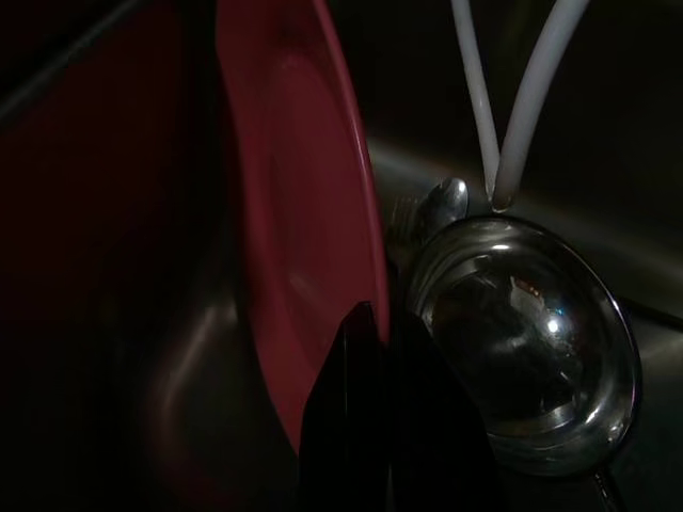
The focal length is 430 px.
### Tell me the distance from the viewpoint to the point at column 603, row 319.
~27.8 centimetres

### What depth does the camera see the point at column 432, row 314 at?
~27.8 centimetres

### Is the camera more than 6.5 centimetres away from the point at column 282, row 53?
Yes

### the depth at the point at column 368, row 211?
~8.1 centimetres

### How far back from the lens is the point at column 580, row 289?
~28.7 centimetres

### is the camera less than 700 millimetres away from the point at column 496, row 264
Yes

